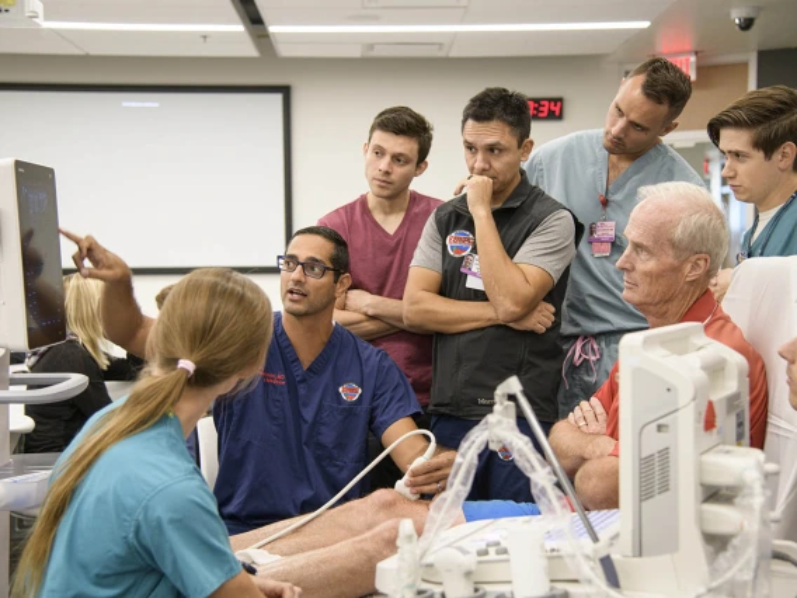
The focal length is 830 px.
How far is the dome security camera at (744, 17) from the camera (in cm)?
531.6
